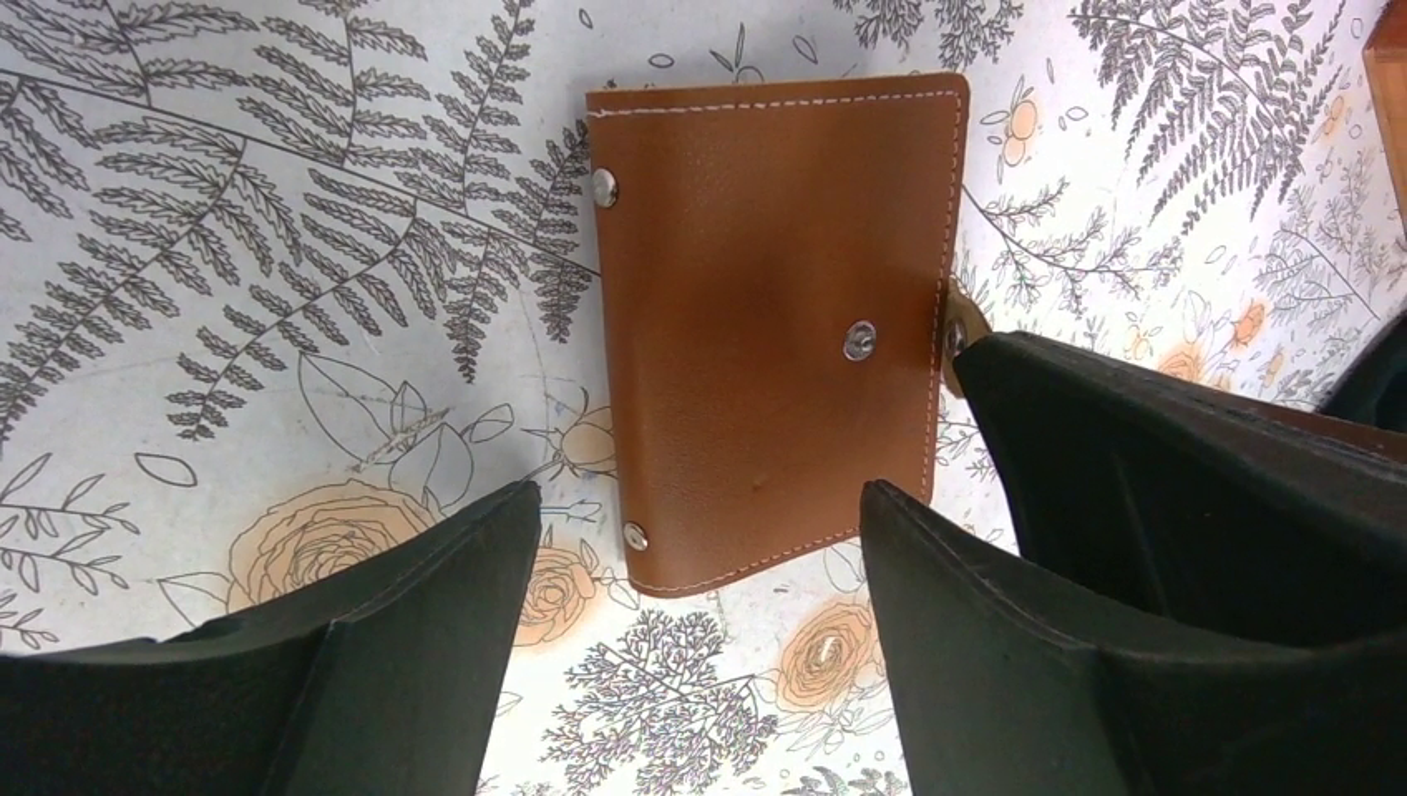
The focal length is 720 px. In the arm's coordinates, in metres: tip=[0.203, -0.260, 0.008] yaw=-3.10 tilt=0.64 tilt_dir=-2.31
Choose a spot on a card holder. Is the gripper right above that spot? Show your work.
Card holder: pixel (774, 186)
Going straight down, the gripper lands at: (690, 488)
Gap right in the image: about 0.018 m
Gap up in the image: about 0.060 m
Image right, in the arm's axes = (cos(yaw), sin(yaw)) = (cos(-3.10), sin(-3.10)) = (-0.999, -0.042)
Image up, in the arm's axes = (-sin(yaw), cos(yaw)) = (0.042, -0.999)
Move = gap right * image right + gap up * image up = 0.018 * (-0.999, -0.042) + 0.060 * (0.042, -0.999) = (-0.015, -0.061) m
New position = tip + move = (0.203, -0.260) + (-0.015, -0.061) = (0.188, -0.321) m
Length of the move = sqrt((-0.015)^2 + (-0.061)^2) = 0.063 m
Lined up (within 0.02 m)? 0.063 >= 0.02, so no
